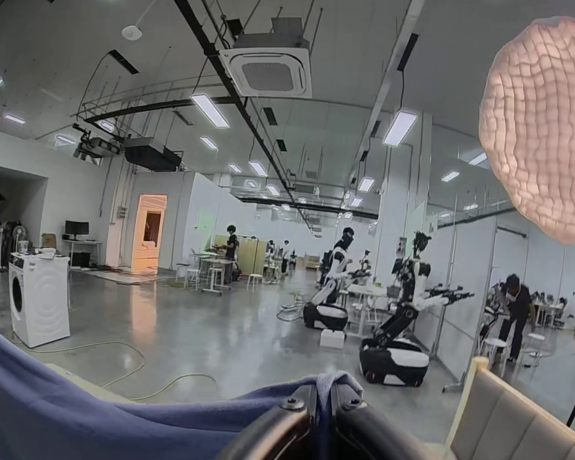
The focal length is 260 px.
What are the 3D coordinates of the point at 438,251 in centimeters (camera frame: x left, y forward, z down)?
(-215.4, 326.1, 25.4)

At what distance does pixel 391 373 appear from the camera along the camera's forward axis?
2007 mm

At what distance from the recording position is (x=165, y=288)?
5.379m

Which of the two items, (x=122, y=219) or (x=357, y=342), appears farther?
(x=122, y=219)

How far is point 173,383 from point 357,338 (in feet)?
8.642

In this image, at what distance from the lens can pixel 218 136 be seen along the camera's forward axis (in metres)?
7.237

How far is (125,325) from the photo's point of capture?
2.855m

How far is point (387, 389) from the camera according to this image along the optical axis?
1944 mm

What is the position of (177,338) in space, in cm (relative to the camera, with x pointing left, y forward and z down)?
(136.6, 276.5, 122.9)

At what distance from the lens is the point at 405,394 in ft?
6.018

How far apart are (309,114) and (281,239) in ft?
11.439

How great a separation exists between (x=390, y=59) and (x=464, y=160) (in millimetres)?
4159

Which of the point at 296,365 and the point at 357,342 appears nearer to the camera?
the point at 296,365

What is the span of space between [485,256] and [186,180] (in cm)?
708.0

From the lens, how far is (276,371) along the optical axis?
7.410ft

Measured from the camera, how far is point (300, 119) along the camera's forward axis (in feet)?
22.194

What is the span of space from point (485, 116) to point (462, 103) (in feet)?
16.729

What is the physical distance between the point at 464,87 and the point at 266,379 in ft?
19.287

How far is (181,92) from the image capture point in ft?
17.308

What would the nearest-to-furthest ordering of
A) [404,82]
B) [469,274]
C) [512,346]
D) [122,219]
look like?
1. [469,274]
2. [512,346]
3. [404,82]
4. [122,219]

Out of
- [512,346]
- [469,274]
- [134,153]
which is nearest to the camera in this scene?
[469,274]

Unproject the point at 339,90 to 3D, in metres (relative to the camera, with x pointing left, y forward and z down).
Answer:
(-1.059, 5.443, -3.278)

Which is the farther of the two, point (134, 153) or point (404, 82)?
point (134, 153)
